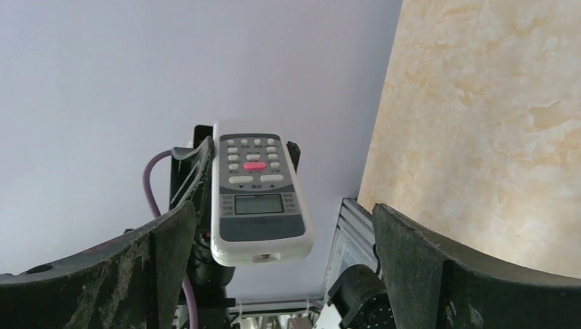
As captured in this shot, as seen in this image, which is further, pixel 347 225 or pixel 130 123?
pixel 347 225

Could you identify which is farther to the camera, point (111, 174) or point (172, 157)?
point (111, 174)

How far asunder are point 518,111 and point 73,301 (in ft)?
1.446

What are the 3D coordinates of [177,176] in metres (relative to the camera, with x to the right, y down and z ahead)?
(-0.102, 0.011, 0.277)

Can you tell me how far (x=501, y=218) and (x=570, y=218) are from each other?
0.071m

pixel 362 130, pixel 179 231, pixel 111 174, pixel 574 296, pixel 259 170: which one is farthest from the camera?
pixel 362 130

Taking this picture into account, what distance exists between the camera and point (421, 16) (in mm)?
531

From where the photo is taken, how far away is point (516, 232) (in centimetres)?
35.0

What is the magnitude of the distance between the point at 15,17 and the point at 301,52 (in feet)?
1.511

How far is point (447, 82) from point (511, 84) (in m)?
0.102

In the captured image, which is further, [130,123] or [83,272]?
[130,123]

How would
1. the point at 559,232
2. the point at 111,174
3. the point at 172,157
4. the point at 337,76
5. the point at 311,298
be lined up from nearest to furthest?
the point at 172,157
the point at 559,232
the point at 111,174
the point at 337,76
the point at 311,298

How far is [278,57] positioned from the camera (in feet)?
1.957

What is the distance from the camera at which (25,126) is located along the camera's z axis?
51.2cm

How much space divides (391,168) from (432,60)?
0.652 feet

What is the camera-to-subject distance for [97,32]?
0.502 meters

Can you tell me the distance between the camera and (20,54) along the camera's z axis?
0.480 metres

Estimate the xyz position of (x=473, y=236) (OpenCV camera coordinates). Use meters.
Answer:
(0.243, 0.096, 0.403)

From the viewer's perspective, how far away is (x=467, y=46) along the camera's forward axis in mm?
433

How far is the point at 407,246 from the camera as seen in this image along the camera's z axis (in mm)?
104

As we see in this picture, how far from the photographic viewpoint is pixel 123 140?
562 millimetres

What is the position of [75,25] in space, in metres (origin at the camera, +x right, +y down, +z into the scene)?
(-0.345, -0.224, 0.490)

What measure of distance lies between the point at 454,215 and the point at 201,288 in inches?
13.84
